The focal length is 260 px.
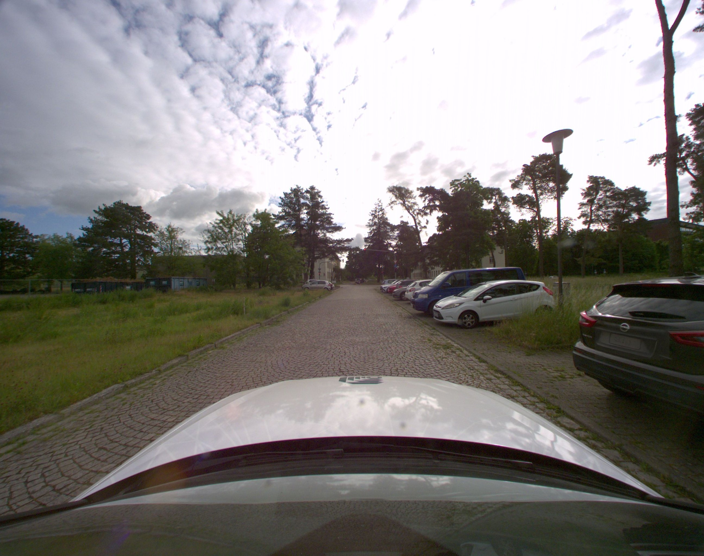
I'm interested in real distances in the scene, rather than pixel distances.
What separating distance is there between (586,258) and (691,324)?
66759mm

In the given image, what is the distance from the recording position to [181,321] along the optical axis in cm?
907

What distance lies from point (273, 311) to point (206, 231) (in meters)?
26.2

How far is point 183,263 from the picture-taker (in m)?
57.0

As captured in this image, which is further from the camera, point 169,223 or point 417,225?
point 169,223

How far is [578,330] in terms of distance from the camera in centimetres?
351

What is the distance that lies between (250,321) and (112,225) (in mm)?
63228

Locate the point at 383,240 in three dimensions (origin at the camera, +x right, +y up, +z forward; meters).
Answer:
(7.88, 10.44, 77.61)

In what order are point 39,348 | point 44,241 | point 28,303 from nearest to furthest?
point 39,348 → point 28,303 → point 44,241

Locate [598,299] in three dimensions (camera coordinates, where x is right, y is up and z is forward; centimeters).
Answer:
(317, -29, 346)

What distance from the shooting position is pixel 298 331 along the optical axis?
7.95 meters

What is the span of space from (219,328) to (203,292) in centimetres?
2285

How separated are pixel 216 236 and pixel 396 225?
5275 centimetres

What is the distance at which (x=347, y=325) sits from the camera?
28.7ft

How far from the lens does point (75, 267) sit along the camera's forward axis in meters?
49.1

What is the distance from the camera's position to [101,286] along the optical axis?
26084 millimetres

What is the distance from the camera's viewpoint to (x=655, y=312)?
261 cm

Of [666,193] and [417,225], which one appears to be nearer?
[666,193]

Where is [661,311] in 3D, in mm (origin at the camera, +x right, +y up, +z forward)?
(2968, -337, 2564)

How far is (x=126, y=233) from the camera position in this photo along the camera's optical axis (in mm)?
54411

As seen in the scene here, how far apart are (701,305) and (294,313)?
12.6m

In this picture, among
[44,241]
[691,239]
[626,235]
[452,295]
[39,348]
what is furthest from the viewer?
[691,239]

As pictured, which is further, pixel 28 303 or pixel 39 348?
pixel 28 303
